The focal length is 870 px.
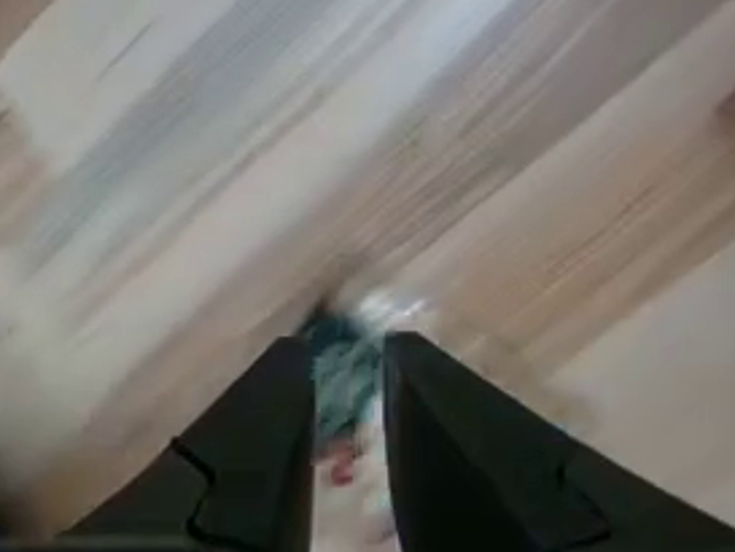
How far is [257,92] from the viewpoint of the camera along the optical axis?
0.239m

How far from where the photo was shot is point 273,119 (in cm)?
23.9

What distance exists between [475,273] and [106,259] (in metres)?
0.110

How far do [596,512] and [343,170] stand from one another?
0.579 ft

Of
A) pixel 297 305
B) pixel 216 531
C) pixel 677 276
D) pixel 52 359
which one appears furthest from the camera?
pixel 52 359

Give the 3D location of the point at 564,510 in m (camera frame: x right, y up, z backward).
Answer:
(0.014, -0.017, -0.067)

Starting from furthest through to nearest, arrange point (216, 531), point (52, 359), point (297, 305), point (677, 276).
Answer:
point (52, 359) → point (297, 305) → point (677, 276) → point (216, 531)

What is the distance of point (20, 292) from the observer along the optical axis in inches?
10.51

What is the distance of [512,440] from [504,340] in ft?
0.499

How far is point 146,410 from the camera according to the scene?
10.17 inches

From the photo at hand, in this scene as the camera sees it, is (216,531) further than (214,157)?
No

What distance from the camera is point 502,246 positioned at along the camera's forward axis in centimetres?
22.6

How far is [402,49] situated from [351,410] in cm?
9.7

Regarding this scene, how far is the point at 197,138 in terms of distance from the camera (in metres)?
0.245

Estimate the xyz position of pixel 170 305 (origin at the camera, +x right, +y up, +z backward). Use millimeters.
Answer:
(-58, -9, -253)

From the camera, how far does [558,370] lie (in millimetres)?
226

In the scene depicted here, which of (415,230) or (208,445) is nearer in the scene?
(208,445)

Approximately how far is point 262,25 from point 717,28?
0.114 metres

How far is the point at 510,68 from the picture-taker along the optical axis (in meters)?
0.221

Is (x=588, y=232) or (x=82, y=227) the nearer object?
(x=588, y=232)

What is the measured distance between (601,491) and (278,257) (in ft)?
0.588

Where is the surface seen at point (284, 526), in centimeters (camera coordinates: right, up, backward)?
(-0.7, -1.9, -6.8)

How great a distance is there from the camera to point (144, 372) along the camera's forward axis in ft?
0.845
